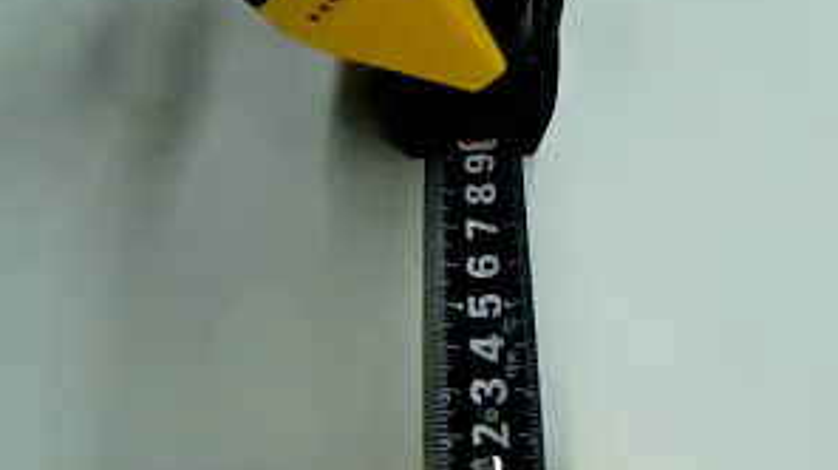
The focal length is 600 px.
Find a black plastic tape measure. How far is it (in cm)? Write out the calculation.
Location: (482, 394)
Edges: (427, 342), (534, 334)
Size in pixels = sqrt((534 - 427)^2 + (342 - 334)^2) = 107 px
Physical size: about 2.3 cm
Distance = focal length * physical size / size in pixels = 600 * 2.3 / 107 = 12.9 cm
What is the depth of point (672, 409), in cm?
13.7
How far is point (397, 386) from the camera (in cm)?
13.7
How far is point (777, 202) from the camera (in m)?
0.166
